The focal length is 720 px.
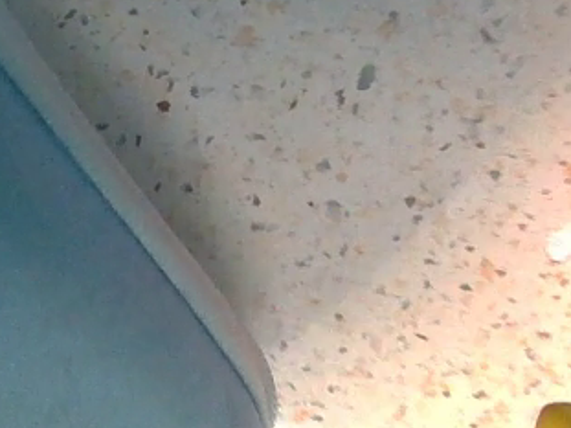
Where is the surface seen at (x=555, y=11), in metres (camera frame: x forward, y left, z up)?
(0.152, -0.055, 0.042)

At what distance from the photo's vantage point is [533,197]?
0.17 meters

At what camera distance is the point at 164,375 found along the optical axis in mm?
117

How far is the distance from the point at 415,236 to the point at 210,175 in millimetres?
48

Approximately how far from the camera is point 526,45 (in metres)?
0.15

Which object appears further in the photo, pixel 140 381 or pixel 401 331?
pixel 401 331

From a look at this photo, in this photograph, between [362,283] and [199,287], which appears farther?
[362,283]

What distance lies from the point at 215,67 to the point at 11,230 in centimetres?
5.4

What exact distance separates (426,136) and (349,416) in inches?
2.67

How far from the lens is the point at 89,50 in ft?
0.42

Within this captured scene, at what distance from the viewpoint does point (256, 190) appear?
0.15 meters

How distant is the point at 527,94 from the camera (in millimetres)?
156

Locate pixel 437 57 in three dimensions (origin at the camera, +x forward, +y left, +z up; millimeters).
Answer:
(148, -31, 32)

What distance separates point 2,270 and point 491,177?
0.10 metres

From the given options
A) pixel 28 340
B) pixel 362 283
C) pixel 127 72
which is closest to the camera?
pixel 28 340

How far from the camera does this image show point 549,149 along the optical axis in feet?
0.53

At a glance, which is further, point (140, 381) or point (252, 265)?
point (252, 265)

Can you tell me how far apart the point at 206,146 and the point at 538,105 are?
7.2 cm

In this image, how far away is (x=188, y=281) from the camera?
0.400ft

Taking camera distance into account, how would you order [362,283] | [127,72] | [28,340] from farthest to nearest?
[362,283] → [127,72] → [28,340]

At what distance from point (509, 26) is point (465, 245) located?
48mm

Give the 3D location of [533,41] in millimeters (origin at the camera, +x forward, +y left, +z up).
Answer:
(153, -51, 36)

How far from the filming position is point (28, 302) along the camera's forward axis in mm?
105
